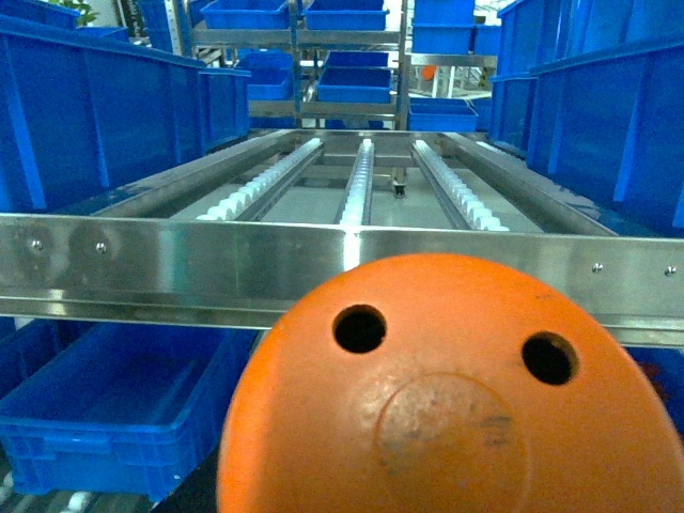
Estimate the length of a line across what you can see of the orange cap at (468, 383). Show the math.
True size ~ 6.5 cm
Edges: (239, 383), (648, 383)
Apparent size = 648 - 239 = 409 px
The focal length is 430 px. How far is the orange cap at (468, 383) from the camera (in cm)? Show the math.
Depth = focal length * true size / apparent size = 430 * 6.5 / 409 = 6.8 cm
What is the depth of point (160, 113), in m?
0.62
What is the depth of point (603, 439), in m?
0.06
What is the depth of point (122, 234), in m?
0.34
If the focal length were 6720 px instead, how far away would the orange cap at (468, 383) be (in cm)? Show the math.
Depth = focal length * true size / apparent size = 6720 * 6.5 / 409 = 106.8 cm
